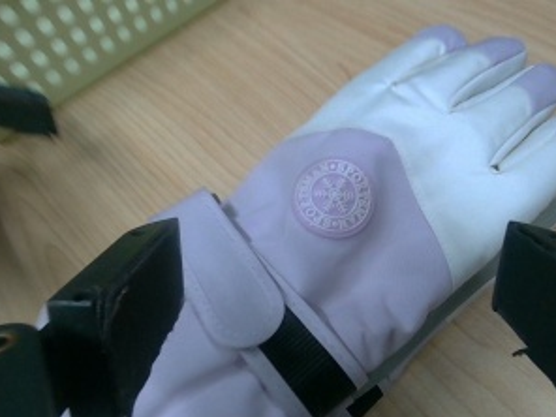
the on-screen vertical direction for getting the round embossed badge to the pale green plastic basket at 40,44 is up
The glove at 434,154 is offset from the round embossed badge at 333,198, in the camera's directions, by 1.6 in to the right, 0.7 in up and 0.5 in forward.
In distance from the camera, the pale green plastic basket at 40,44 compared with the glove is farther.
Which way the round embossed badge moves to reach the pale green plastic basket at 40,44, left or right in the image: left.
